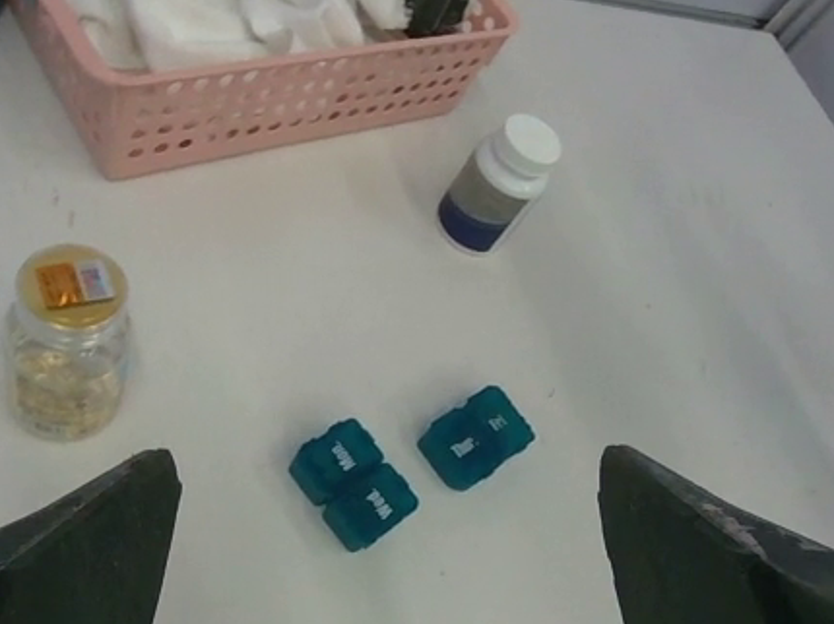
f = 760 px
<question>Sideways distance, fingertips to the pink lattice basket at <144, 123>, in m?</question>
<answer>0.127m to the left</answer>
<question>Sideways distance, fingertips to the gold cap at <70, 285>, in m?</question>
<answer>0.119m to the left</answer>
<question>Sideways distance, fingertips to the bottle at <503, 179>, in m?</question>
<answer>0.068m to the right</answer>
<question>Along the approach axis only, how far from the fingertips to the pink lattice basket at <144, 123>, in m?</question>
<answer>about 0.267m</answer>
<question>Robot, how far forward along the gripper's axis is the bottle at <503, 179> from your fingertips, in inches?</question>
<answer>about 11.4in</answer>
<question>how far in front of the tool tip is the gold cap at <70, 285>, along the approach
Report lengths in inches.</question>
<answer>about 4.9in</answer>
